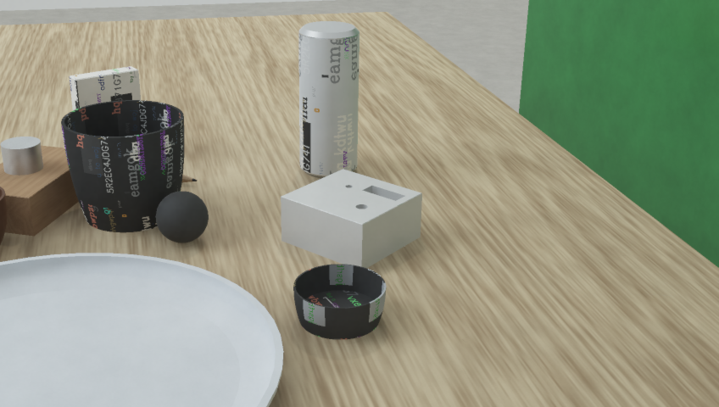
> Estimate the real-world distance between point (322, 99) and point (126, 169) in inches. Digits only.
7.5
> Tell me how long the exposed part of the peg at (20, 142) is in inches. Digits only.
0.9
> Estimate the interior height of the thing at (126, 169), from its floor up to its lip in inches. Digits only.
3.1
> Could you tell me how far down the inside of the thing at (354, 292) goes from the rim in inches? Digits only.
0.7
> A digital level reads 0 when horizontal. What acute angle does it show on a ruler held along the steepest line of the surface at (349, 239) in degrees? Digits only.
90
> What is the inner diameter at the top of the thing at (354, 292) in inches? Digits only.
2.3
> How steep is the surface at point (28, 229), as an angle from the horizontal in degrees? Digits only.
90
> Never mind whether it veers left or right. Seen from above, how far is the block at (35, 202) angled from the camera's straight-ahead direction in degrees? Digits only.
12
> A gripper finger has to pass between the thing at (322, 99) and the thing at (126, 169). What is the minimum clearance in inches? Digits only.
4.6
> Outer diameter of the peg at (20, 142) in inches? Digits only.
1.2
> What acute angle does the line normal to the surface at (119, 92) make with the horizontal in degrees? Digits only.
0
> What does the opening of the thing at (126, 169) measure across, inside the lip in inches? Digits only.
3.5
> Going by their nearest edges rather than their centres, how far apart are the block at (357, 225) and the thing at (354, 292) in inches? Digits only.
1.5
